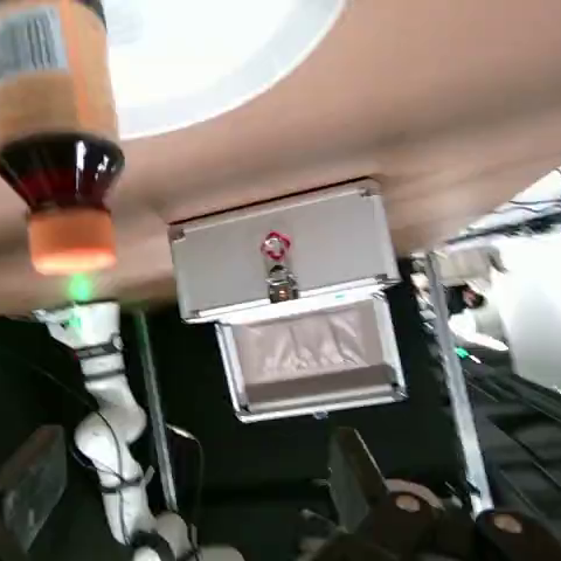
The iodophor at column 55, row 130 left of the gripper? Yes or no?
yes
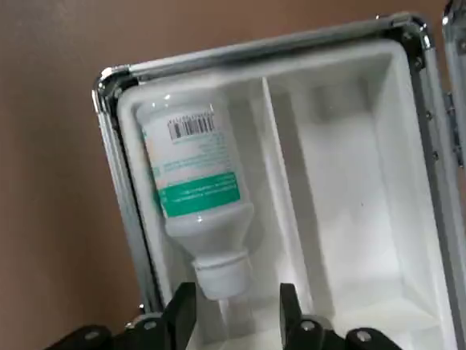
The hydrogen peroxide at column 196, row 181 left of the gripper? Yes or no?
yes
